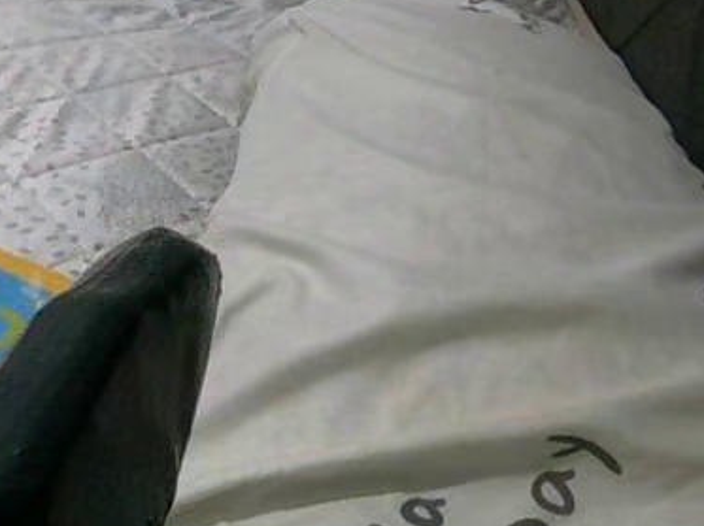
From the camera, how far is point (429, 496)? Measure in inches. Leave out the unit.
11.2
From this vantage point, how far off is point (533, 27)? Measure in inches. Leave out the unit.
23.9
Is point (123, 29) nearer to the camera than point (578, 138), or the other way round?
point (578, 138)
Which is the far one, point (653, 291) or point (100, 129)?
point (100, 129)
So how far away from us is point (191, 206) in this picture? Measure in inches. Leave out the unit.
24.2
